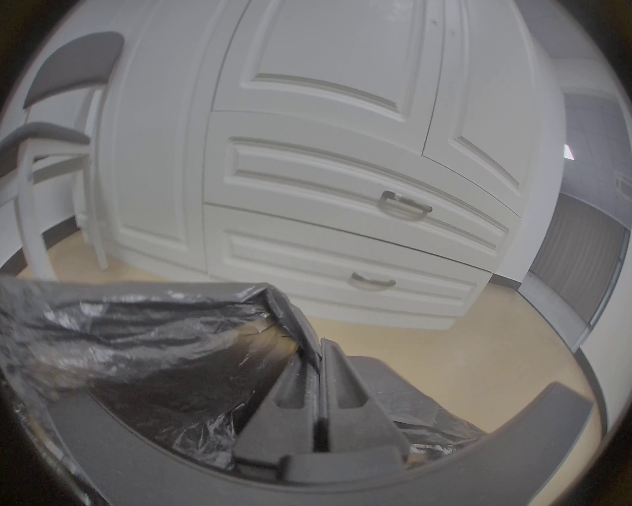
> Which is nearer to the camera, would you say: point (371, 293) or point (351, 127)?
Point (351, 127).
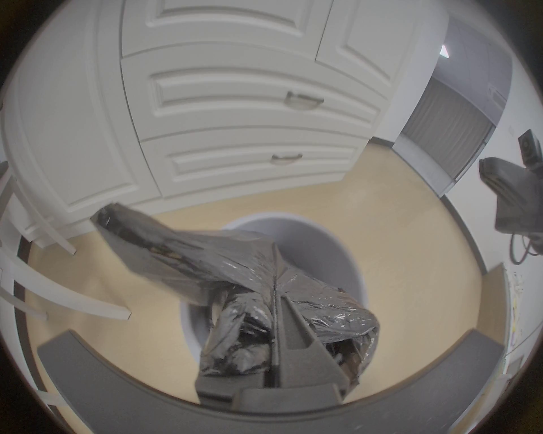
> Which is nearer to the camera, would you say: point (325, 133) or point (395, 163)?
Point (325, 133).
